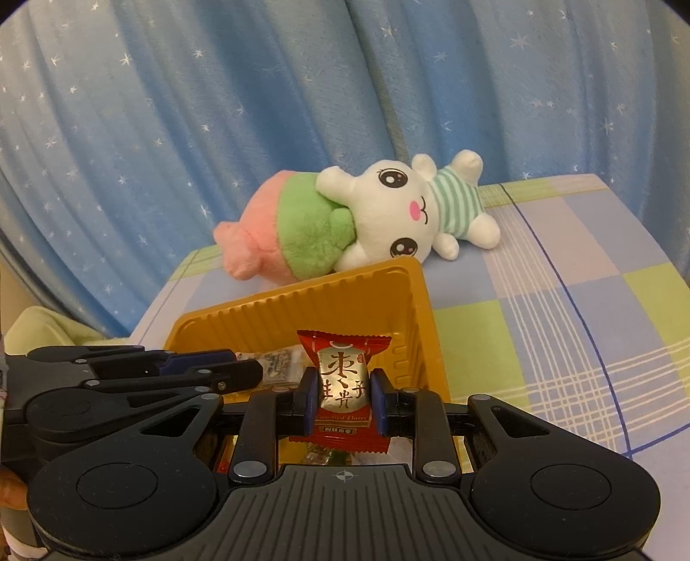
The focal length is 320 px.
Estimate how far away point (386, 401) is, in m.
0.10
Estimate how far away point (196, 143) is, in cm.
52.0
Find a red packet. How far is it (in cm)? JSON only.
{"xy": [343, 425], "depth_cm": 13.5}
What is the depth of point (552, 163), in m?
0.42
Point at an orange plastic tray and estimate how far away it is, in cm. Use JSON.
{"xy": [384, 298], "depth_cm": 28.7}
